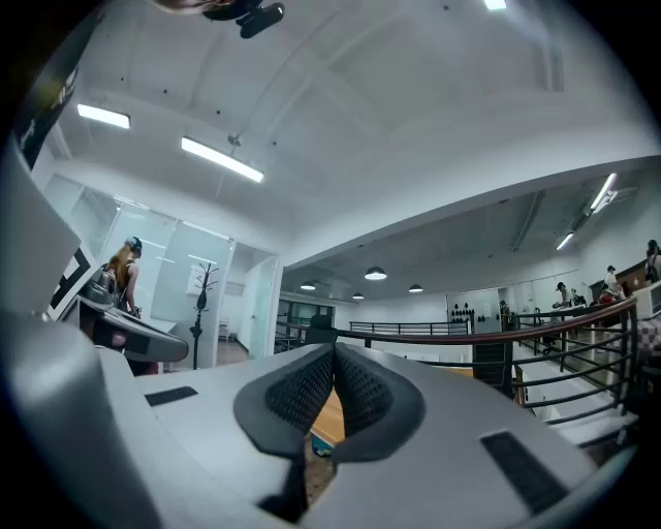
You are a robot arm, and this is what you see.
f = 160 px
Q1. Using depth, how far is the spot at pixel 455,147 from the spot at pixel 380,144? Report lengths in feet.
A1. approx 4.7 ft

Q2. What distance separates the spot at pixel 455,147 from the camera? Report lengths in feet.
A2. 4.5 ft or so.

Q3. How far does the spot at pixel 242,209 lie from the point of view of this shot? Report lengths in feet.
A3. Its depth is about 10.7 ft.

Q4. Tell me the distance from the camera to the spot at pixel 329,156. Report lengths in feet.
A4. Estimated at 9.0 ft.

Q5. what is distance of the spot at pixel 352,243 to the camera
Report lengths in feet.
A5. 7.8 ft, roughly.

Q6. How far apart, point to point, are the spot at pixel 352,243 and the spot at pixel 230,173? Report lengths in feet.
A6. Just about 10.1 ft.

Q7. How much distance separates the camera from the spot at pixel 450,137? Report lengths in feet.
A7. Roughly 4.7 ft.

